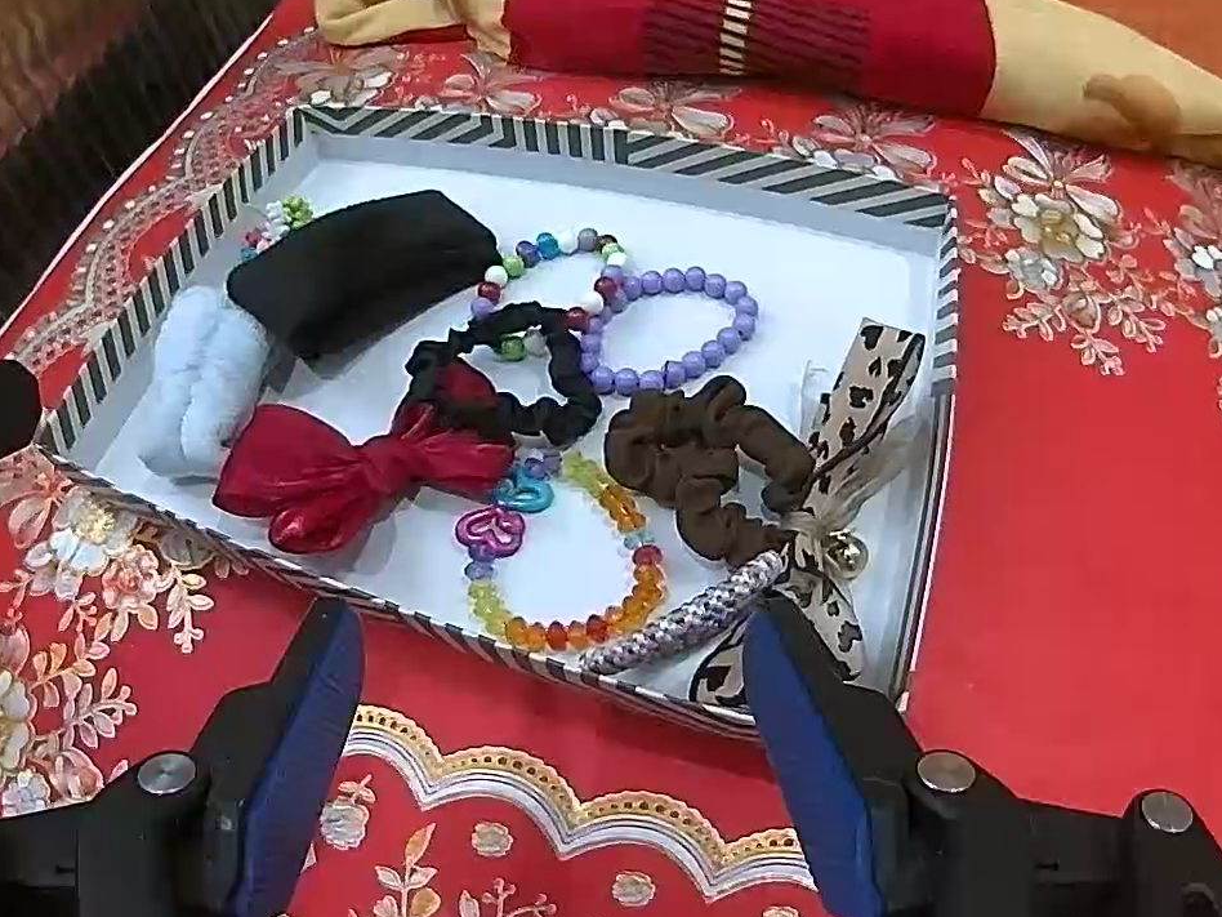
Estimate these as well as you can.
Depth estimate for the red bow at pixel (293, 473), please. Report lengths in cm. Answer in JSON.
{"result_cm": 27.2}
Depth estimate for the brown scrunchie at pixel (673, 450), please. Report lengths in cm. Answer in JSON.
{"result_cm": 26.2}
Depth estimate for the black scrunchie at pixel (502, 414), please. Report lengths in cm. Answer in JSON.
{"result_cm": 27.5}
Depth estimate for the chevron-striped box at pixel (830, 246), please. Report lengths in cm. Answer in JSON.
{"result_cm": 32.6}
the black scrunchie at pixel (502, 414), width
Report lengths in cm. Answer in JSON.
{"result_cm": 5.6}
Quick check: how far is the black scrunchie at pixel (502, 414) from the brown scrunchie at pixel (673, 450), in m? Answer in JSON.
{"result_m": 0.060}
